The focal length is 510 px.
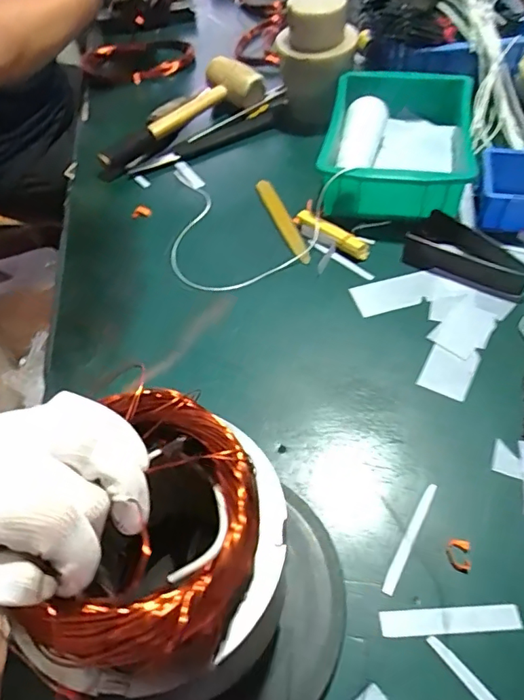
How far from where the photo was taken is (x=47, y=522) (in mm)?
202

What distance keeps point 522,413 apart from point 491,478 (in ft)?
0.24

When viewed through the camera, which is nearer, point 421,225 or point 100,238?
point 421,225

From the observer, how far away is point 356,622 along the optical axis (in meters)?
0.37

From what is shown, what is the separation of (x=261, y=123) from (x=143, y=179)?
0.661 feet

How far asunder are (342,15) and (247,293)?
484 millimetres

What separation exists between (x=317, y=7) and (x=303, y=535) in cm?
62.2

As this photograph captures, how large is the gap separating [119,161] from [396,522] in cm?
60.2

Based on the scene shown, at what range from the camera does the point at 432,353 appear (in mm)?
502

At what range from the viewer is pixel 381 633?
0.36 metres

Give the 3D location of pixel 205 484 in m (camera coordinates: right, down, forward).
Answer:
(-0.041, 0.098, 0.372)

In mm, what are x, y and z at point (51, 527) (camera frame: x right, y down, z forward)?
(-83, 70, 202)

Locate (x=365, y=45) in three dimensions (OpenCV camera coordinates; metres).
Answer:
(0.167, -0.492, 0.822)

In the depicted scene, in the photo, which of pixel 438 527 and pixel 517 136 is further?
pixel 517 136

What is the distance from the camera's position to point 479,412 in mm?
459

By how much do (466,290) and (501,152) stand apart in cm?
18.2

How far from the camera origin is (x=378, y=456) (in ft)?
1.46

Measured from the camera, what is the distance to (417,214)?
59.8 cm

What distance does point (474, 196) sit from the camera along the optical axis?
0.64 m

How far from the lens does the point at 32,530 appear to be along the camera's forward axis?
201 millimetres

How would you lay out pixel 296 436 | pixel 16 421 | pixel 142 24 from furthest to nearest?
pixel 142 24 → pixel 296 436 → pixel 16 421

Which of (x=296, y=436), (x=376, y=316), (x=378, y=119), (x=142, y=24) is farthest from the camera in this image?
(x=142, y=24)

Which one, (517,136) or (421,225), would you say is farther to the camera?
(517,136)
